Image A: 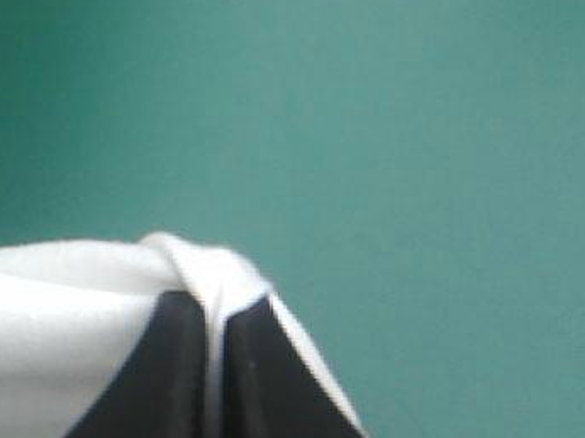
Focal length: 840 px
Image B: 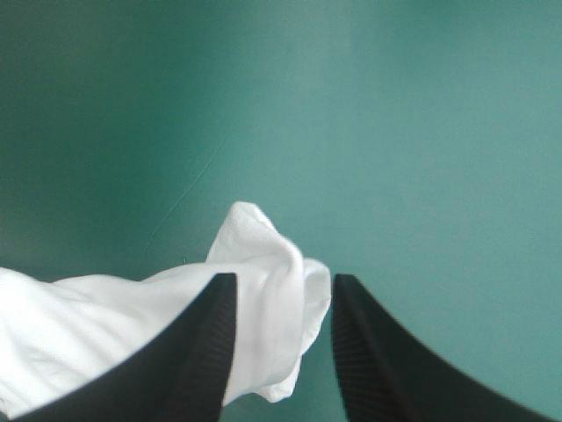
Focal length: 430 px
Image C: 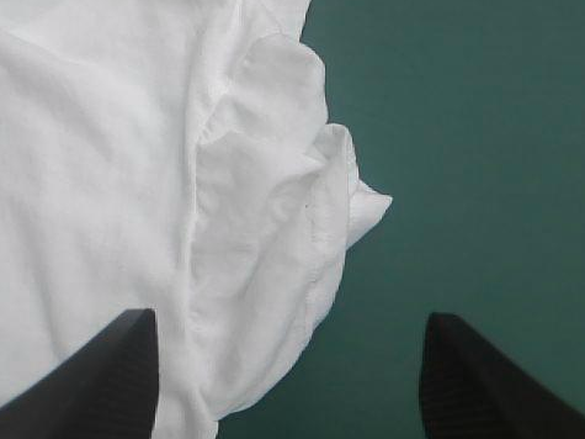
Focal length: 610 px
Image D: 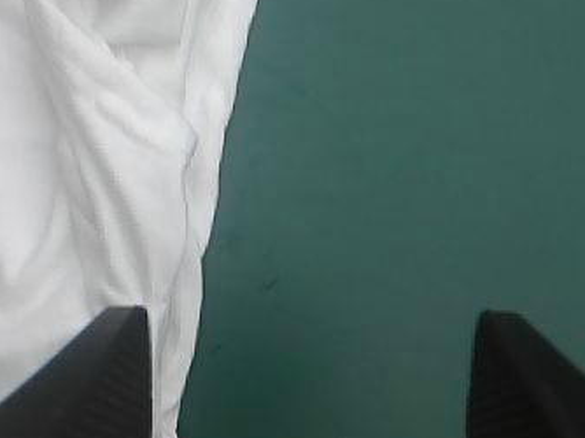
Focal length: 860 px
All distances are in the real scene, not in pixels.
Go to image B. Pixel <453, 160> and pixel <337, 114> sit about 76 mm from each other.
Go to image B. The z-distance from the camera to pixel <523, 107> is 272 mm.
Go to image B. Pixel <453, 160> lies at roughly 268 mm from the camera.
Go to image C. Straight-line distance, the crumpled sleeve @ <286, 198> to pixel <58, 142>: 124 mm.
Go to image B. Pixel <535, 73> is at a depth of 276 mm.
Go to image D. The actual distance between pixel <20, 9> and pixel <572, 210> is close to 237 mm.
